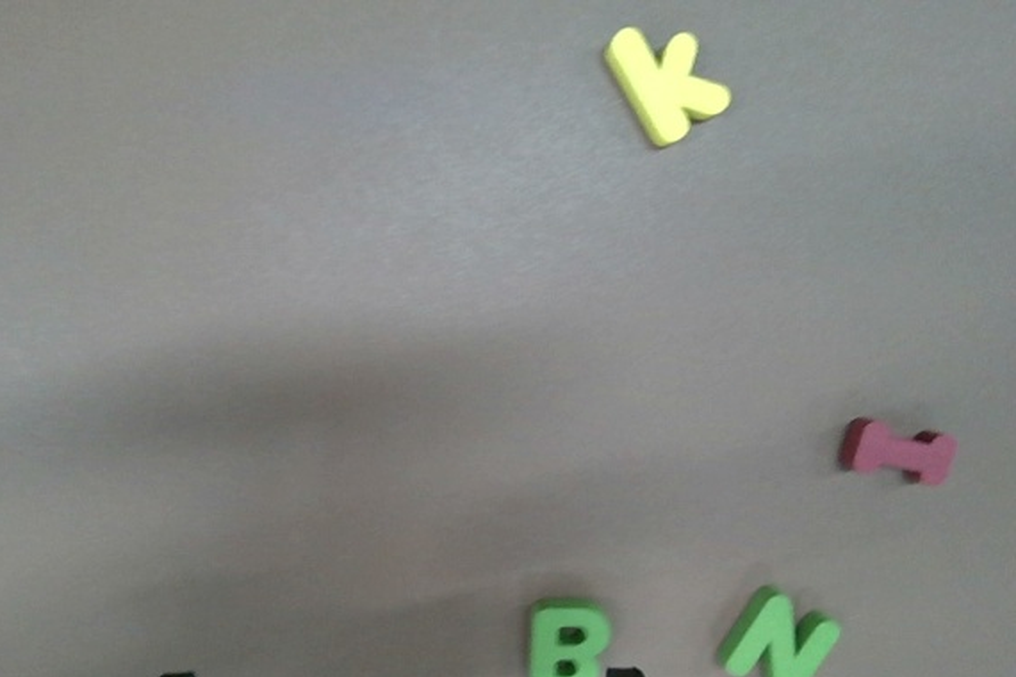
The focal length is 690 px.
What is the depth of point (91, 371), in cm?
20.4
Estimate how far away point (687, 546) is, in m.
0.227
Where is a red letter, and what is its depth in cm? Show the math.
Position in the image: (901, 451)
Endpoints: (842, 441), (950, 463)
Span in the image = sqrt((950 - 842)^2 + (463 - 441)^2) = 110 px
Physical span: about 3.4 cm
Depth = focal length * physical span / span in the image = 690 * 3.4 / 110 = 21.3 cm
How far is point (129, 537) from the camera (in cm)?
21.5
